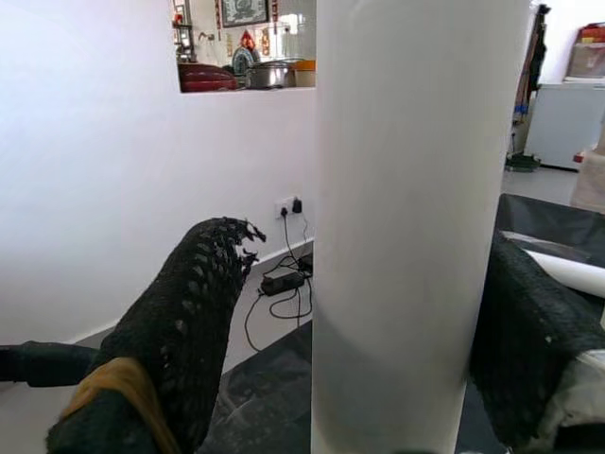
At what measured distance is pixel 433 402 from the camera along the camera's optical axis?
2.87 inches

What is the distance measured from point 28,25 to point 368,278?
44.02 inches

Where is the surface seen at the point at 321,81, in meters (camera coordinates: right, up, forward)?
(0.003, 0.024, 0.065)

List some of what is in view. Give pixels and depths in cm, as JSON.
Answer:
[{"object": "leg", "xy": [415, 227], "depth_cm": 6.2}]

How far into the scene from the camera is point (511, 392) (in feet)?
0.214

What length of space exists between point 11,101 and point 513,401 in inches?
44.81

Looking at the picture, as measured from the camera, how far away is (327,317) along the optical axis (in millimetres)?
75

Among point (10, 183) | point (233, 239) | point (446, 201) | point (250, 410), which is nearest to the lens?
point (446, 201)

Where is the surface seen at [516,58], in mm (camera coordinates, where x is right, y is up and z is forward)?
(33, 25, 59)

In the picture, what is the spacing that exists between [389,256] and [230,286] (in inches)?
1.35

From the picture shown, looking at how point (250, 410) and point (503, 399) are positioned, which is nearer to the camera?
point (503, 399)

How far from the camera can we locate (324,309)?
0.246ft

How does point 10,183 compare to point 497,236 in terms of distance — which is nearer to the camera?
point 497,236

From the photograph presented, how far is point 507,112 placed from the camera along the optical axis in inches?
2.40

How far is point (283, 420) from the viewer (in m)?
0.284

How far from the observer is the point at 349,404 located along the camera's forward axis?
76 mm

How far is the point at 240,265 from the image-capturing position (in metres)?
0.088

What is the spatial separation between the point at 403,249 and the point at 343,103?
0.085ft
